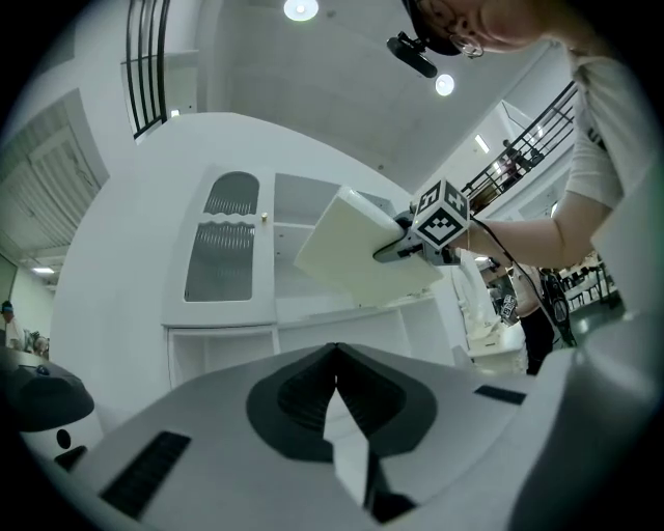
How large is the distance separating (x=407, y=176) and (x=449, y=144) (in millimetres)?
1689

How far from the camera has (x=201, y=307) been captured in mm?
296

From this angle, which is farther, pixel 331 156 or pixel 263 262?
pixel 331 156

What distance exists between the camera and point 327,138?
141.86 inches

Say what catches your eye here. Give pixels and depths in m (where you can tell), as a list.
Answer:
- glass panel [219, 248]
- slab [358, 254]: 0.347 m

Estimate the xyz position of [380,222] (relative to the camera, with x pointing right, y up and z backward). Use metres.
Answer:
(0.090, 0.082, -0.285)

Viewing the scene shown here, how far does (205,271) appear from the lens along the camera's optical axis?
0.339 meters

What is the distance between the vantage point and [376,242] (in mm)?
314

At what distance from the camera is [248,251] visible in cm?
40.6

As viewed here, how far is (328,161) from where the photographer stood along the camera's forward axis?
1.296 meters

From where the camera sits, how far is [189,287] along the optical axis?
12.04 inches

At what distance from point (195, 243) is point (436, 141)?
19.218 ft

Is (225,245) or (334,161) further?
(334,161)

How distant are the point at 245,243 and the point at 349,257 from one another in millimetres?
297

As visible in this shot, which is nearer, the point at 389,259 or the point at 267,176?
the point at 389,259

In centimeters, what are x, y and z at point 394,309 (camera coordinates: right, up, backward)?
(34.6, -24.8, -82.4)

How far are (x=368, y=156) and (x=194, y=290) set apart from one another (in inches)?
211.14

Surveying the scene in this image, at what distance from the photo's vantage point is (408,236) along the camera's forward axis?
270mm
